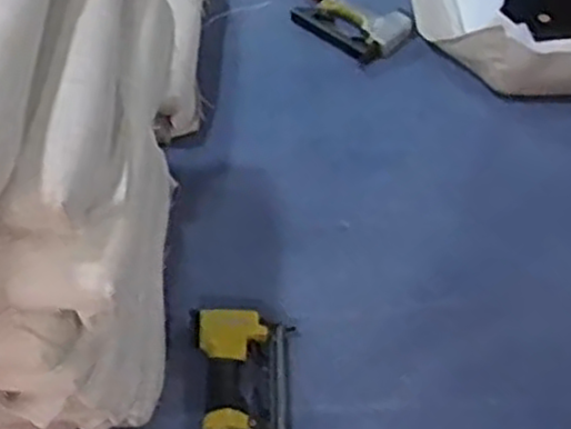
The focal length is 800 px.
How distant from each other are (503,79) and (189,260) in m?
0.627

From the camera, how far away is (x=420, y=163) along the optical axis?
1.317 metres

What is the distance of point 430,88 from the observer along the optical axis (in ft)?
4.554

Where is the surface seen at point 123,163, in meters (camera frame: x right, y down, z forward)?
(-0.146, -0.045, 0.737)

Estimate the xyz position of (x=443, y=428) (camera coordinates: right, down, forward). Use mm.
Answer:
(216, 292, 1064)

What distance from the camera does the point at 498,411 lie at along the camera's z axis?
1087 mm

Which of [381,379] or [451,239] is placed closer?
[381,379]

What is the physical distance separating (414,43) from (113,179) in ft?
2.870

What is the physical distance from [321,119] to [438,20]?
0.328 meters

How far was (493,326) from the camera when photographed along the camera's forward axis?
1.157m

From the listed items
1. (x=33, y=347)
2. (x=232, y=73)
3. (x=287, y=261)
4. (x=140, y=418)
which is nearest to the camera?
(x=33, y=347)

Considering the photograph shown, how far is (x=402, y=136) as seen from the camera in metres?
1.350

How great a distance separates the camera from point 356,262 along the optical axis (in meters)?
1.200

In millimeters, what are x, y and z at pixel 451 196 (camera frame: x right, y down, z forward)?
(267, -30, 1273)

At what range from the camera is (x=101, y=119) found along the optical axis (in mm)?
710

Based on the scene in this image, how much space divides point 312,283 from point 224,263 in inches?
5.24

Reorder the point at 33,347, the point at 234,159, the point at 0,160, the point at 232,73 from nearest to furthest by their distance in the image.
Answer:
1. the point at 0,160
2. the point at 33,347
3. the point at 234,159
4. the point at 232,73

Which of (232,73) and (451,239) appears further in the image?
(232,73)

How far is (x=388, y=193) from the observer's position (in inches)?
50.63

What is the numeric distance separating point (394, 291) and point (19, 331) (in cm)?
60.4

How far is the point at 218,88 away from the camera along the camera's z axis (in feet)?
4.704

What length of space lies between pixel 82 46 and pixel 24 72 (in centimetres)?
8.3

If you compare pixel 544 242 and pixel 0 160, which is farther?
pixel 544 242
